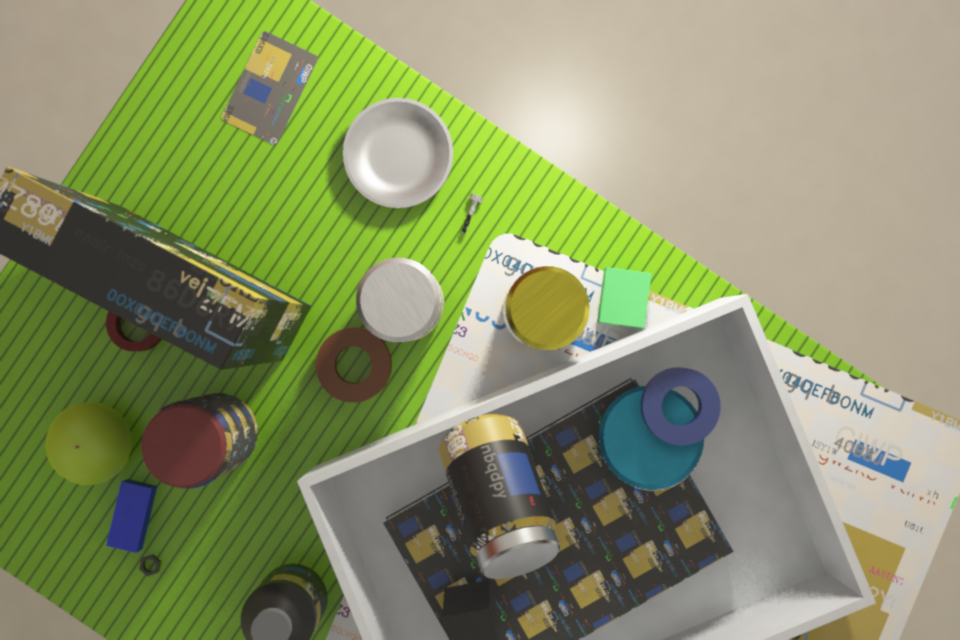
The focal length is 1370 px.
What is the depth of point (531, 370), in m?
1.19
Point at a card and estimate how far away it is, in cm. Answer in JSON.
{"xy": [269, 87], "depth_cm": 119.3}
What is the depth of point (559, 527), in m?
1.15
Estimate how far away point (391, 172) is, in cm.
119.0
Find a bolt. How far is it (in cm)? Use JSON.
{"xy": [471, 210], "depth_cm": 118.5}
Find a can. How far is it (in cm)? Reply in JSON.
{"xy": [546, 308], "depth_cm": 107.0}
